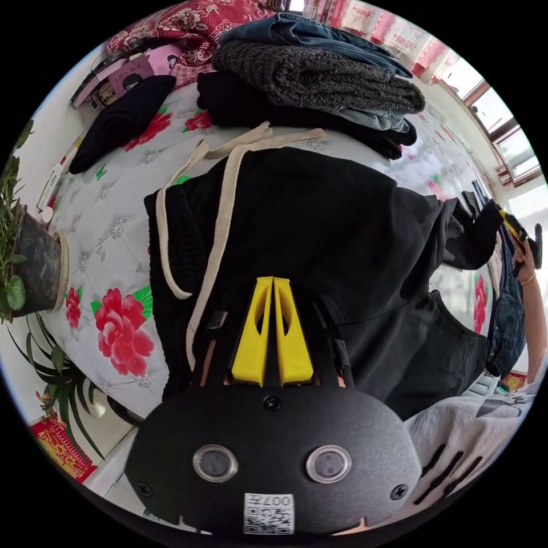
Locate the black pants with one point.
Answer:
(319, 228)

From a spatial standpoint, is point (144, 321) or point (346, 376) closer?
point (346, 376)

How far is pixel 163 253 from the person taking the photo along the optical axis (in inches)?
6.01

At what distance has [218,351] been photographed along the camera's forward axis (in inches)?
2.68

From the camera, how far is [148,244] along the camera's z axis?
0.19 m

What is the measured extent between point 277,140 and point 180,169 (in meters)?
0.17

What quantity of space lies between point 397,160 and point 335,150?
0.19m

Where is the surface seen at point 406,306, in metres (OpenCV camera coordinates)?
(0.198, 0.041, 0.192)

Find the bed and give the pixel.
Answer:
(108,228)

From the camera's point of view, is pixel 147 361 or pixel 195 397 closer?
pixel 195 397

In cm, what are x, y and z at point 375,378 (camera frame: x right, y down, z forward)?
(15.6, 15.5, 19.2)

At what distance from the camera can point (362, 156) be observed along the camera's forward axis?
241 mm

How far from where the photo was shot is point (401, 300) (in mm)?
191

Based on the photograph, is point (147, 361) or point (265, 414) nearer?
point (265, 414)

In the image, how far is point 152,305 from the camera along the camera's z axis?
0.19 m

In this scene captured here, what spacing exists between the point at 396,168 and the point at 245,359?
0.45 metres

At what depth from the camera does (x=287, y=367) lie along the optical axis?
6.4 cm

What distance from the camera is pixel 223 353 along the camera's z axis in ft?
0.22

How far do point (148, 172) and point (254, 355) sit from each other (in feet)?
1.12
